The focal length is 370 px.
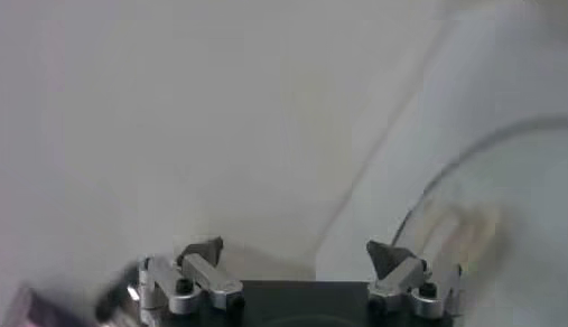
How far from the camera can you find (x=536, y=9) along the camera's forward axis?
35.2cm

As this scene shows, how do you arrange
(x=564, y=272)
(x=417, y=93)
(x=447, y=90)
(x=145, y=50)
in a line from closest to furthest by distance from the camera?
(x=564, y=272), (x=447, y=90), (x=417, y=93), (x=145, y=50)

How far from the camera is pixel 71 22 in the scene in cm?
57.3

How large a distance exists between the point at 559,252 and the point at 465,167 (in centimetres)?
13.4

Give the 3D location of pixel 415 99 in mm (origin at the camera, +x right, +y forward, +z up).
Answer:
(190, 532, 93)

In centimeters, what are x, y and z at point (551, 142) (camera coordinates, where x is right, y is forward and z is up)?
(20.2, 27.6, 1.6)

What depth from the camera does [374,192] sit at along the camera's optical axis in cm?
54.5

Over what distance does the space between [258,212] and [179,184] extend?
5.81 inches

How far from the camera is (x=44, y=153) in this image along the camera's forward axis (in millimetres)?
628

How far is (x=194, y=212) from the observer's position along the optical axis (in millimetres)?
664

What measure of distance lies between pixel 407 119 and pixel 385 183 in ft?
0.328

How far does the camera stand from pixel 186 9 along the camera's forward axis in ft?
1.867

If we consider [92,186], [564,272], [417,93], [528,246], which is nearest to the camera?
[564,272]

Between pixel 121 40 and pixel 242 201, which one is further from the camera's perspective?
pixel 242 201

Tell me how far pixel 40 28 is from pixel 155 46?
7.21 inches

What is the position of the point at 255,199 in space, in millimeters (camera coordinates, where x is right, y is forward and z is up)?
(-50, 660, -65)

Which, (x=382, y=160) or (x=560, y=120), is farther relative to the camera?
(x=382, y=160)

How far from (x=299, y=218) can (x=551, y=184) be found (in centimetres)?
44.9

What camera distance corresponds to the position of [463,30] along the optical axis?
473 mm

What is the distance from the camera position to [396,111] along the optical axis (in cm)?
58.3

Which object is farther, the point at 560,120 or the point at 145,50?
the point at 145,50

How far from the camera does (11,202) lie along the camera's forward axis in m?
0.653

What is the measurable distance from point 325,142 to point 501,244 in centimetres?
37.7
